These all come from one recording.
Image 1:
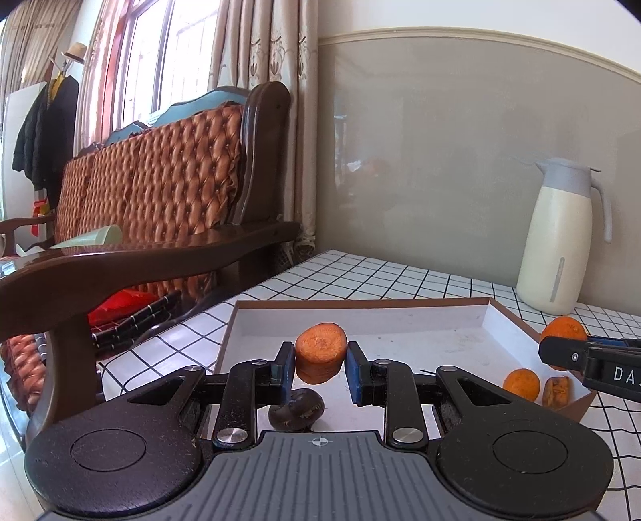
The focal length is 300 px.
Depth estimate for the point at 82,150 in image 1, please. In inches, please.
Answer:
46.2 inches
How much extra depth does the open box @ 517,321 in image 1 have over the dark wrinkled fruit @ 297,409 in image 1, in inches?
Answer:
4.2 inches
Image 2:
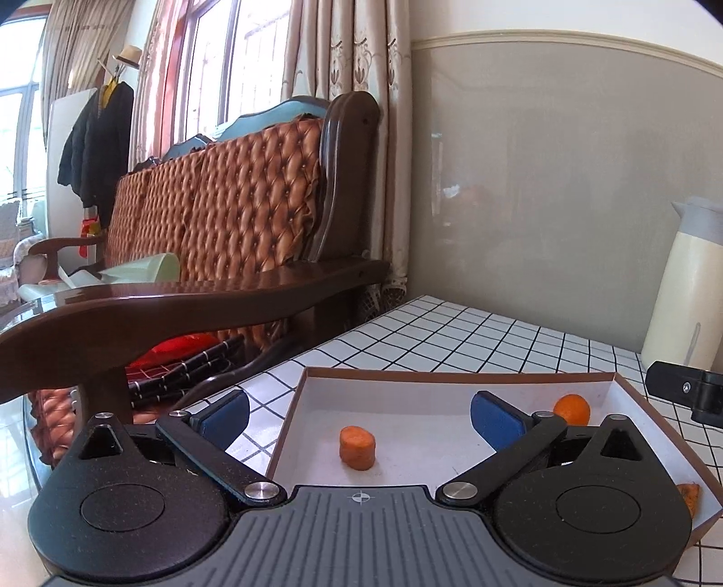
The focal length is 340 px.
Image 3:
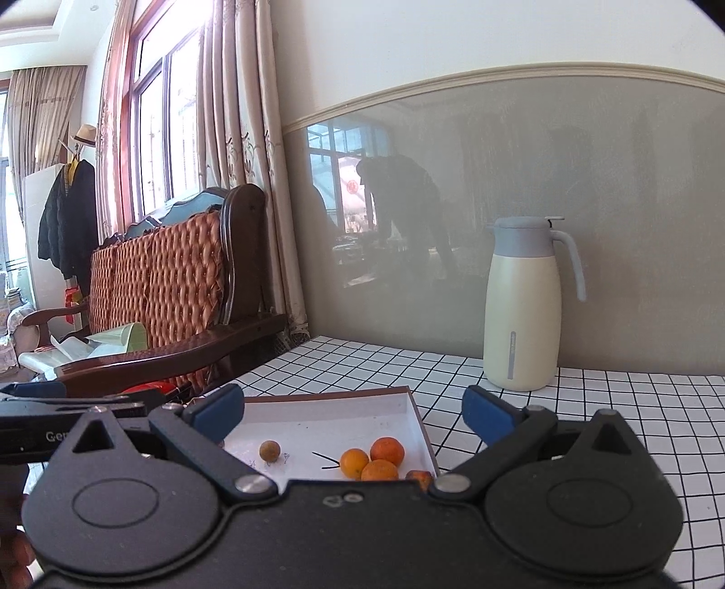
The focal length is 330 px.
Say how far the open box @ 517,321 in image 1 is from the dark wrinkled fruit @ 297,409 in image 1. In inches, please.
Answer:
11.0 inches
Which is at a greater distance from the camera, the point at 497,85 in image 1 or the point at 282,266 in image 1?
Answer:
the point at 282,266 in image 1
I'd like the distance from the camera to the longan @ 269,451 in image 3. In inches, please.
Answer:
15.1 inches
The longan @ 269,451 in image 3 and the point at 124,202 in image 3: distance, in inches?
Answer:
78.8 inches
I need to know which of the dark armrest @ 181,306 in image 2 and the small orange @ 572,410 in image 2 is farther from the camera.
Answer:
the dark armrest
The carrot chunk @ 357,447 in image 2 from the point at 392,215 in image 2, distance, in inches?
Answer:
20.3 inches
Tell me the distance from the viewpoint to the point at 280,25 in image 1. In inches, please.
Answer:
22.0 inches
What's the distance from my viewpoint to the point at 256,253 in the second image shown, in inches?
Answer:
24.7 inches
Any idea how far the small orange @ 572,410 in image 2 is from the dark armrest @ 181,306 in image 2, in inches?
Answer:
15.6 inches
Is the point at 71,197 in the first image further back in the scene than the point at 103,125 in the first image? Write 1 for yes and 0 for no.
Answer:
0
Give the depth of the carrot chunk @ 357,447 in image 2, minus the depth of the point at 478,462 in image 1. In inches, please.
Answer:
7.2 inches
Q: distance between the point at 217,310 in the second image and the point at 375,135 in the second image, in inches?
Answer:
18.4 inches
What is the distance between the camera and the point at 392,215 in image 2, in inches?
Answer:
25.7 inches
